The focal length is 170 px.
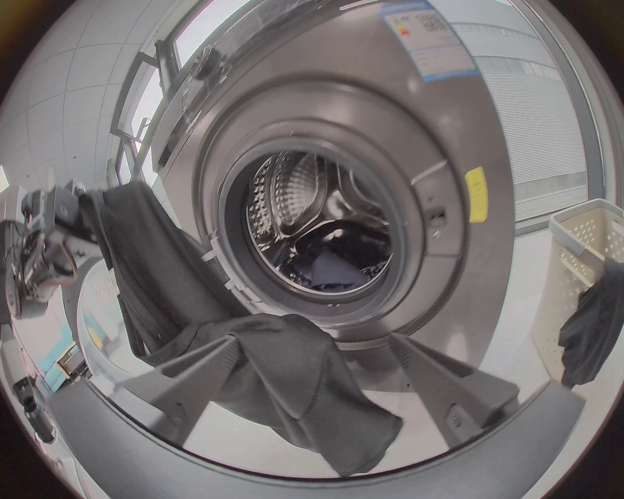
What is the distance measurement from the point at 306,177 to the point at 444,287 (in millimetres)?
447

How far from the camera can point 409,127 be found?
0.416 ft

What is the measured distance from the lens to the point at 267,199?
54.2 cm

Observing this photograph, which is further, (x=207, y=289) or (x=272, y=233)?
(x=272, y=233)

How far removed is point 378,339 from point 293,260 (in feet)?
1.294

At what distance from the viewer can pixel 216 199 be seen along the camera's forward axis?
264mm

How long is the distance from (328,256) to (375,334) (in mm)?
242

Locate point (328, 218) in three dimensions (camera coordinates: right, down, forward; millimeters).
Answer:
(48, -93, 505)

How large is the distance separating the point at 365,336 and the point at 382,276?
4.56 inches

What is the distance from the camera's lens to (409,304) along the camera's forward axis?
218 mm

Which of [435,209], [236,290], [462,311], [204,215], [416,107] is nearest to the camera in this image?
[416,107]

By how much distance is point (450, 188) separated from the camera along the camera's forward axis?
13.4cm

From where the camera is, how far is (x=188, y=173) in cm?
25.8

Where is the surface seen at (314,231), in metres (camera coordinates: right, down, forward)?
(0.006, -0.060, 0.558)

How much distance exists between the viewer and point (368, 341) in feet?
0.922

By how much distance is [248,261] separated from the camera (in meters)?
0.345

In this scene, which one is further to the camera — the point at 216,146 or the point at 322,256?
the point at 322,256

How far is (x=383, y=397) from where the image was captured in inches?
12.96

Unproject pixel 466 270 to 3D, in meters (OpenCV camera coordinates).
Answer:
(0.182, 0.025, 0.155)

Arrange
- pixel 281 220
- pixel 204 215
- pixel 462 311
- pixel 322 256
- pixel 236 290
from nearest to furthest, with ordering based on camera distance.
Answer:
pixel 462 311 → pixel 204 215 → pixel 236 290 → pixel 322 256 → pixel 281 220

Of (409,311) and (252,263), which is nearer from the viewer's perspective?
(409,311)

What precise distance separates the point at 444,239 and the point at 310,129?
0.635 feet

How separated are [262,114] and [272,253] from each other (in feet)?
1.319
